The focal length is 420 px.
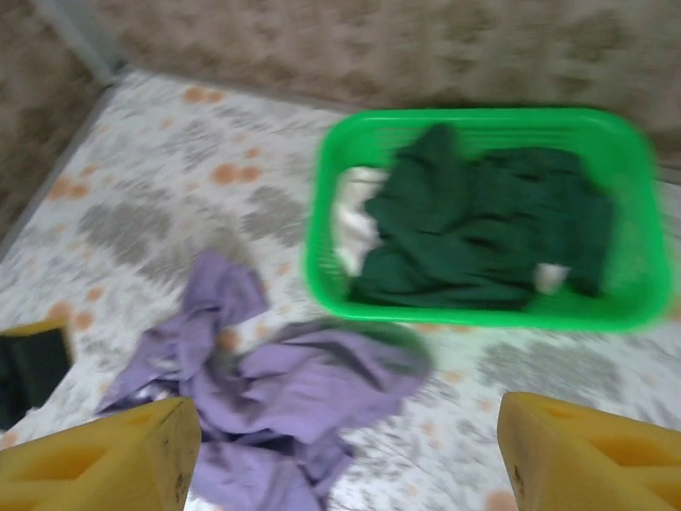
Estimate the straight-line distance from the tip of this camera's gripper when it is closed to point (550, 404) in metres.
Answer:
0.042

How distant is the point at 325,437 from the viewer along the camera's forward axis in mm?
457

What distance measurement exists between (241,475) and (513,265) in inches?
14.13

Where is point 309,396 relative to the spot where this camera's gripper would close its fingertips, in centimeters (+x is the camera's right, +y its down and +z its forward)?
(-3.6, 10.6, 32.2)

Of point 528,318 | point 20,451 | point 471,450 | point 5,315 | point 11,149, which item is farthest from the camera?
point 11,149

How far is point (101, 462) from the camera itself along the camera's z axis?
0.064m

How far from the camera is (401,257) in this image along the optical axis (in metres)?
0.463

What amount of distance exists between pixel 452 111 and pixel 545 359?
31.7cm

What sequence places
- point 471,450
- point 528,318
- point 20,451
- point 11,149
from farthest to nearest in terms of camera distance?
1. point 11,149
2. point 471,450
3. point 528,318
4. point 20,451

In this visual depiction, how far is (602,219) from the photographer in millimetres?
470

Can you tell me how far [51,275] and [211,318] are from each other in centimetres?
29.4

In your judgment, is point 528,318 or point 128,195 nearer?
point 528,318

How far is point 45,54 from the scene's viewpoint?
0.685m

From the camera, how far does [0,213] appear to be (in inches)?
27.04

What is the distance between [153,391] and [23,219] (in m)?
0.398

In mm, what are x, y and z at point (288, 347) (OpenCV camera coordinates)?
(-63, 106, 477)

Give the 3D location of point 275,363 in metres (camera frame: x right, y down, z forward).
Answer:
(-0.079, 0.125, 0.481)

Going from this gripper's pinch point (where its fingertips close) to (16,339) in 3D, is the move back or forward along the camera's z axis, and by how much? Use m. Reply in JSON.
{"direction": "forward", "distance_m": 0.182}

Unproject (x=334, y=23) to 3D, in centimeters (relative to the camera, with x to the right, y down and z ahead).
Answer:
(-1.2, -30.7, 54.9)

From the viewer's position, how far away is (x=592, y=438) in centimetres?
6.9

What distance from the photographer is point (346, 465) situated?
0.456 meters

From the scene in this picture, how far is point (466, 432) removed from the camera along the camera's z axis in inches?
18.13

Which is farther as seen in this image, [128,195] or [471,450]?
[128,195]

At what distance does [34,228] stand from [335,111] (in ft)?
1.661

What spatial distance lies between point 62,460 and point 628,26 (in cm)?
55.9

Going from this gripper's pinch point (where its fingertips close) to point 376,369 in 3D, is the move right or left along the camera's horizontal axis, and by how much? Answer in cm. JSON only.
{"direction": "right", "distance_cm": 3.3}

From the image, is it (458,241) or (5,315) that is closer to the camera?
(458,241)
